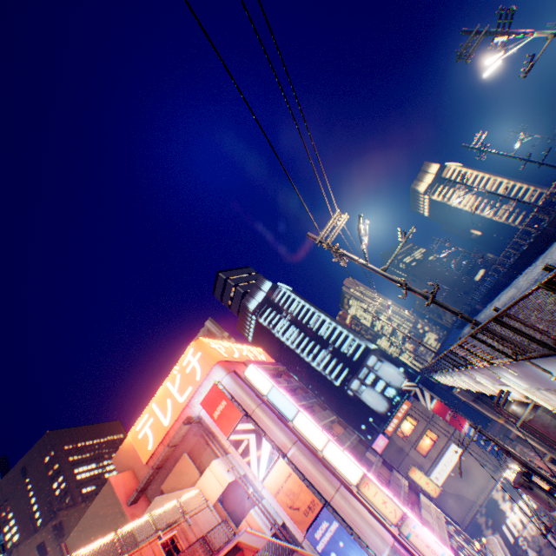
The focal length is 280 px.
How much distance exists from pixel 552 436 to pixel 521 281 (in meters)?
20.3

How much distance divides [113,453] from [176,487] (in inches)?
1373

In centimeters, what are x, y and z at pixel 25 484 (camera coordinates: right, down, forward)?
(-4196, 3430, 4622)

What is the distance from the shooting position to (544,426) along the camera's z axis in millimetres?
11492

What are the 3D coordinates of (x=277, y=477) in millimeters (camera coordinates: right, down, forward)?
(-35, 16002, 22312)

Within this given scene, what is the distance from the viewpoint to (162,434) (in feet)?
94.7

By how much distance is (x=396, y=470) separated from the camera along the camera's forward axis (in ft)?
106

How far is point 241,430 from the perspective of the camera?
2470 centimetres

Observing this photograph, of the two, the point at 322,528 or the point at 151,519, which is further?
the point at 322,528

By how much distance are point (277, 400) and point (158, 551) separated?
13.4 m

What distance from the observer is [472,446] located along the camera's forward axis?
3775 cm

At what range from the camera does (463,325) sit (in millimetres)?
64062

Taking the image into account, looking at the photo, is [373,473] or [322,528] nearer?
[322,528]

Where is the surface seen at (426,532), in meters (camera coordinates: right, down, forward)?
(10.47, 17.97, 19.66)

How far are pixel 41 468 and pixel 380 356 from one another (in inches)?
2839

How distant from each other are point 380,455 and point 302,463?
52.2 feet

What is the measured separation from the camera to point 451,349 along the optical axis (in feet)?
38.9

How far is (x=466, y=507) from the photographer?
36.2 m

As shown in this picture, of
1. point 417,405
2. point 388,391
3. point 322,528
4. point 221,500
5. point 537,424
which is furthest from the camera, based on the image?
point 388,391

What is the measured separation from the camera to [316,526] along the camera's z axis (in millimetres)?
20219

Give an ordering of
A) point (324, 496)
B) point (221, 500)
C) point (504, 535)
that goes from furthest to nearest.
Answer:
point (504, 535) → point (221, 500) → point (324, 496)

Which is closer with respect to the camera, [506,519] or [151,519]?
[151,519]

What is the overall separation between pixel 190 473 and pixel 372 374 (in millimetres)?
56292
